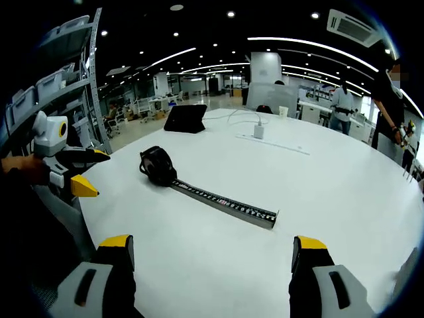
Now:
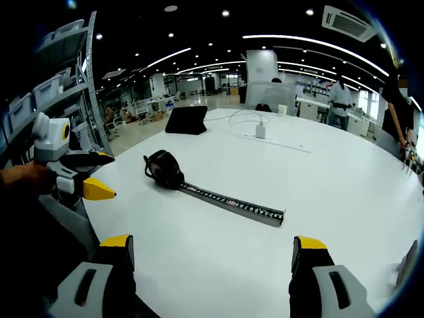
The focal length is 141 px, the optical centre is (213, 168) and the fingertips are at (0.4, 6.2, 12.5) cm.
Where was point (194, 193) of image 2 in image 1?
[186, 191]
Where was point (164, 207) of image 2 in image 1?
[156, 204]
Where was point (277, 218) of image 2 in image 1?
[269, 220]
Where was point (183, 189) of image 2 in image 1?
[175, 186]
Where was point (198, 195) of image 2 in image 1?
[189, 193]
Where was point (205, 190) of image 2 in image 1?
[196, 188]
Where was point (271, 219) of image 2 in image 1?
[262, 221]
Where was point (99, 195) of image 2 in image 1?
[85, 192]
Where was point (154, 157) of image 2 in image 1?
[147, 152]
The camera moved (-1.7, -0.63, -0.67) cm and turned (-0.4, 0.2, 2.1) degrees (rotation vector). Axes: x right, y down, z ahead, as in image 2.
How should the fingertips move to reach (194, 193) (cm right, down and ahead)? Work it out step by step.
In image 1: (186, 191)
Lens distortion: small
Without the rotation = (186, 191) rotated by (0.4, -0.2, -2.1) degrees = (186, 191)
Shift in x = 186 - 194 = -8 px, too small to triangulate
Depth by eye ~ 29.7 cm
Right of the camera ~ -4.1 cm
Down from the camera ~ 5.4 cm
From the fingertips = (right, down, depth) - fingertips = (-4.1, 5.4, 29.7) - (0.4, 6.2, 12.5) = (-4.5, -0.8, 17.2) cm
Would closing now pinch that exact spot? no
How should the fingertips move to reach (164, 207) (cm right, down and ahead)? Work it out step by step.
In image 1: (156, 204)
Lens distortion: small
Without the rotation = (156, 204) rotated by (0.4, -0.2, -2.1) degrees = (157, 205)
Shift in x = 157 - 164 = -7 px, too small to triangulate
Depth by eye ~ 27.9 cm
Right of the camera ~ -10.4 cm
Down from the camera ~ 8.3 cm
From the fingertips = (right, down, depth) - fingertips = (-10.4, 8.3, 27.9) - (0.4, 6.2, 12.5) = (-10.8, 2.1, 15.4) cm
Would closing now pinch that exact spot? no
